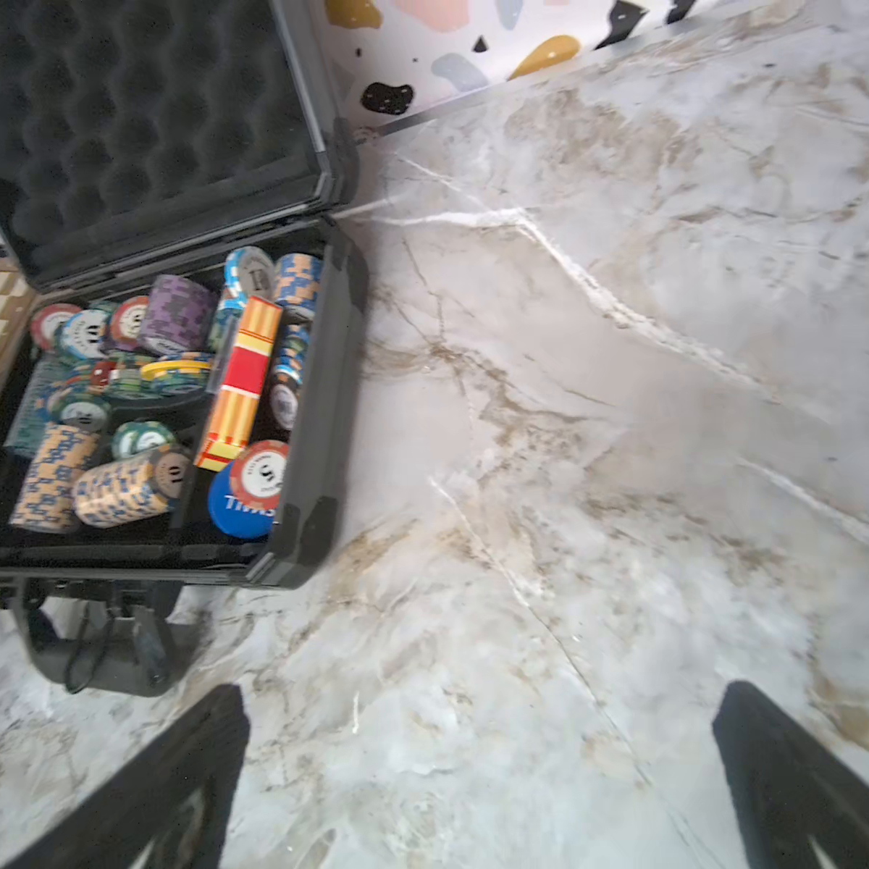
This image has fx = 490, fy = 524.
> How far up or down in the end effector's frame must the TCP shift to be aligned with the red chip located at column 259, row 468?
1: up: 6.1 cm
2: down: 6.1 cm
2
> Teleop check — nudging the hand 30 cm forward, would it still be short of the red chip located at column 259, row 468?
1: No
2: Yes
1
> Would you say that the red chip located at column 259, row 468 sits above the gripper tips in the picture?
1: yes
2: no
1
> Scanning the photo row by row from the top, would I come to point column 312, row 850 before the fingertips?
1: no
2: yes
1
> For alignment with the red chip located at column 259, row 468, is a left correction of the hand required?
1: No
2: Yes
2
